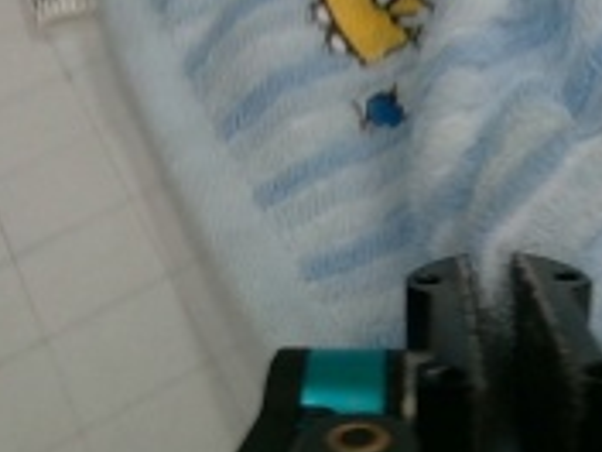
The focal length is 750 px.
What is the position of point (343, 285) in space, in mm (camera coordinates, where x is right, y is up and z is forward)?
(7, -9, 116)

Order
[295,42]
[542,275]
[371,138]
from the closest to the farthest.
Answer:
[542,275] → [371,138] → [295,42]

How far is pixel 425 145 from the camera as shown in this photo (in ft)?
0.41

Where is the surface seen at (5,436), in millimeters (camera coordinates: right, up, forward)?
(-48, -34, 126)

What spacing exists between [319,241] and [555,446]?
0.183 ft

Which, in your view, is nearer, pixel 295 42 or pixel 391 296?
pixel 391 296

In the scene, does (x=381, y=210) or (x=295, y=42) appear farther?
(x=295, y=42)

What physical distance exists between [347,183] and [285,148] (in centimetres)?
1.4

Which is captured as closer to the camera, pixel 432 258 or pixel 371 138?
pixel 432 258

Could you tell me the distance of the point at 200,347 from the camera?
129 millimetres

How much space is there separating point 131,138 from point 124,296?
1.42 inches

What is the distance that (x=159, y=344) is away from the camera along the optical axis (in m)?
0.13

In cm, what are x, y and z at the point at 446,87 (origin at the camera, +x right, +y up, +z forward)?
(2.6, 2.5, 13.3)

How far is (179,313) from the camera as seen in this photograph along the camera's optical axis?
0.437 ft

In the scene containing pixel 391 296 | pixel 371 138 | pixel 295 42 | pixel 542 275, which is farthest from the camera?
pixel 295 42

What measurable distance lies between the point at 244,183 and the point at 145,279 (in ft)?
0.08

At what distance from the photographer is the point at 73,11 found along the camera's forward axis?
0.18 m

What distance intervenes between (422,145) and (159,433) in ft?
0.21

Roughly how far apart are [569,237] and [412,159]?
30mm

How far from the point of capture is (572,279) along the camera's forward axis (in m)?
0.09

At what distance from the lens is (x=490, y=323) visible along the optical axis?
10.3 cm

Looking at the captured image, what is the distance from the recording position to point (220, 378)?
0.12 metres

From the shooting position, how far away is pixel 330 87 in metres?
0.15
